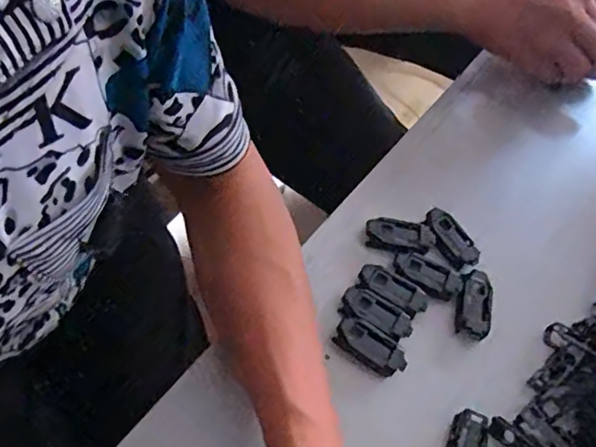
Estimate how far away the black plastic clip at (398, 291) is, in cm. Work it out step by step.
Opposite edges: (361, 268), (426, 309)
True size ≈ 5.3 cm
Apparent size = sqrt((426 - 361)^2 + (309 - 268)^2) = 77 px
Focal length ≈ 570 px
Depth = focal length * true size / apparent size = 570 * 5.3 / 77 = 39.2 cm
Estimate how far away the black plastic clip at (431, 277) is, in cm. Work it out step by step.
Opposite edges: (394, 258), (459, 291)
True size ≈ 5.2 cm
Apparent size = sqrt((459 - 394)^2 + (291 - 258)^2) = 73 px
Depth = focal length * true size / apparent size = 570 * 5.2 / 73 = 40.6 cm
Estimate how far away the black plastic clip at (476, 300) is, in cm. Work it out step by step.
Opposite edges: (477, 269), (472, 338)
True size ≈ 4.8 cm
Apparent size = sqrt((477 - 472)^2 + (338 - 269)^2) = 69 px
Depth = focal length * true size / apparent size = 570 * 4.8 / 69 = 39.7 cm
